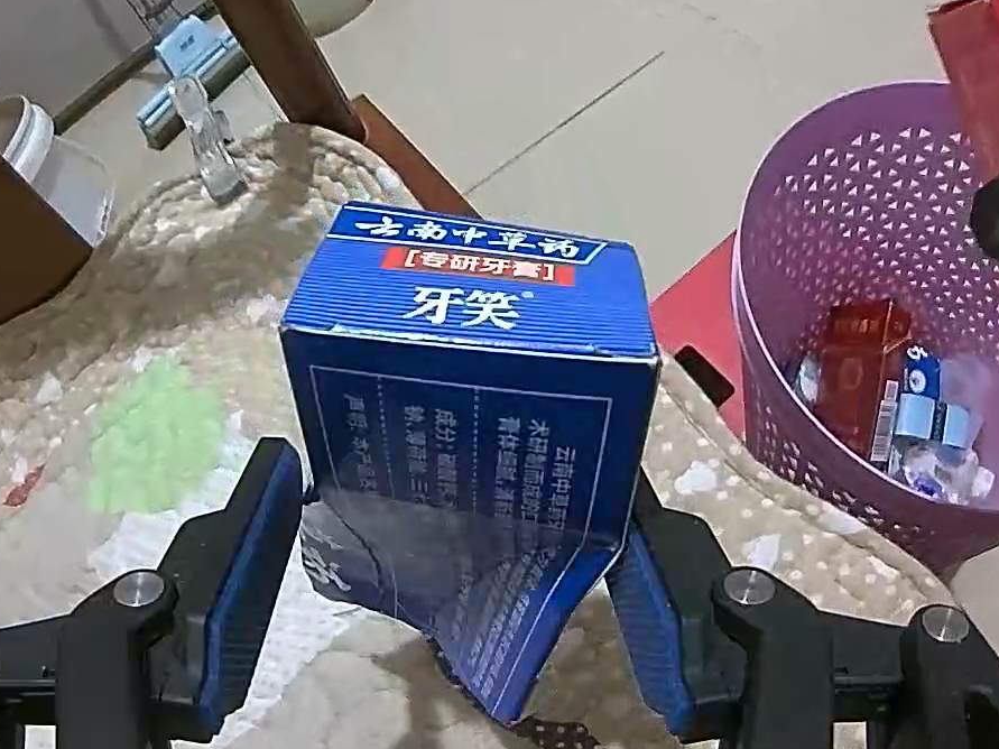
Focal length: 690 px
Poking the purple basket seen at 857,205 so it moves away from the image's vertical centre line: right or left side?
left
If you kept only the pixel columns with index above width / 2, would the part of the purple basket seen at 857,205 still be visible?
yes
